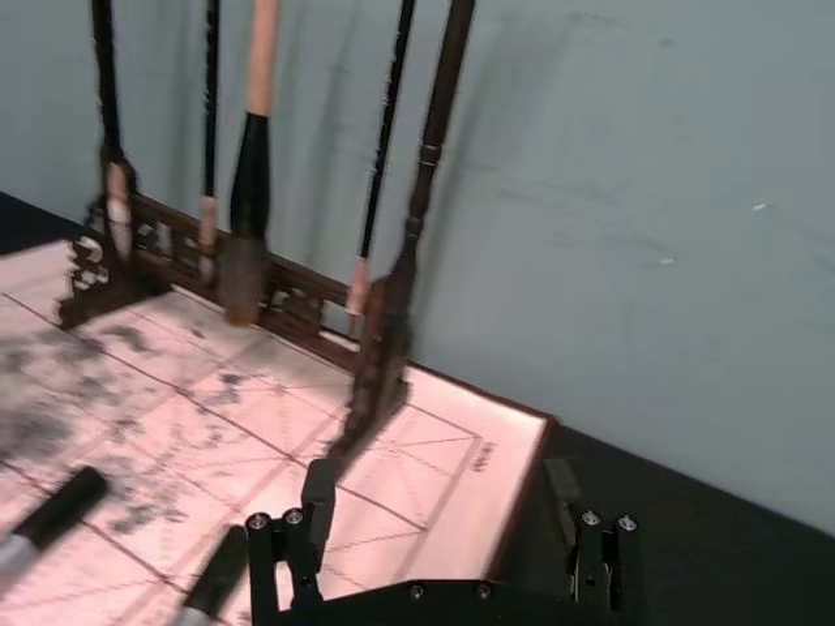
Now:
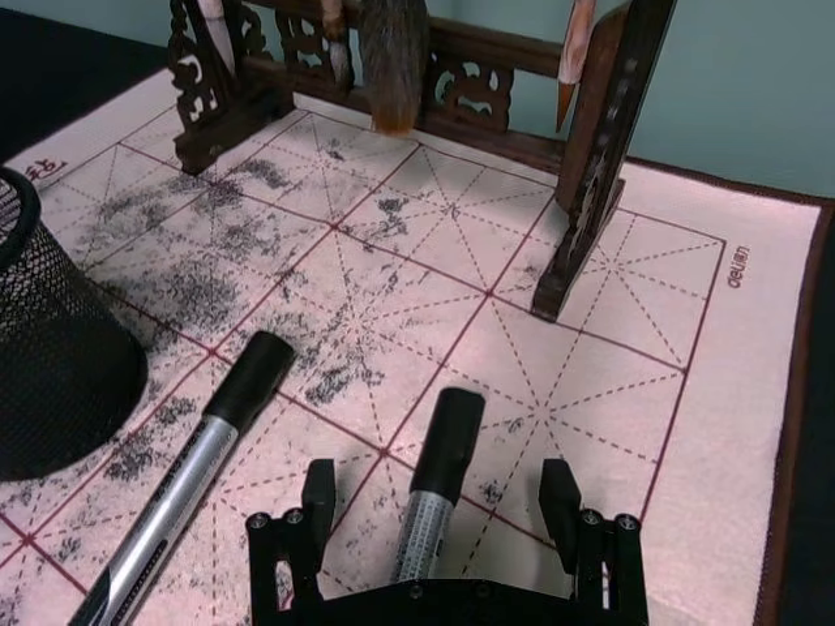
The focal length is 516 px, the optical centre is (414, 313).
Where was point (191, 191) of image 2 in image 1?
[60, 343]
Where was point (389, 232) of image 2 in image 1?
[223, 400]
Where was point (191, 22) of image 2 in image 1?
[102, 220]
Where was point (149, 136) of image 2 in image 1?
[32, 292]
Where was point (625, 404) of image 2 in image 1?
[373, 552]
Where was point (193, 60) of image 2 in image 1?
[93, 245]
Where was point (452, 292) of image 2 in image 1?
[261, 453]
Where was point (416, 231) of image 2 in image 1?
[246, 402]
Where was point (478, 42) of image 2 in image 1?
[303, 278]
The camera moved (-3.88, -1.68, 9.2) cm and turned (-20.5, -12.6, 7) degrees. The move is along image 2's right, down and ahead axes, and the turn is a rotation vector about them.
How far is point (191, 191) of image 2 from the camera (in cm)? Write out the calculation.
Same point in image 1: (60, 343)
Lens distortion: small
With the camera's turn undone = (60, 343) rotated by (20.5, 12.6, -7) degrees = (195, 195)
Disparity in x = 195 - 191 = 4 px, too small to triangulate
Depth ~ 34.0 cm
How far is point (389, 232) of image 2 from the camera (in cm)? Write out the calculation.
Same point in image 1: (223, 400)
Lens distortion: small
With the camera's turn undone = (223, 400) rotated by (20.5, 12.6, -7) degrees = (345, 228)
Disparity in x = 345 - 389 = -44 px
Pixels from centre = 345 - 414 = -69 px
Depth = (focal length * move right - pixels from centre * move ahead) / disparity = (516 * (-3.88) - (-69) * 9.2) / (-44) = (-2002.08 - (-634.8)) / (-44) = -1367.28 / (-44) = 31.1 cm
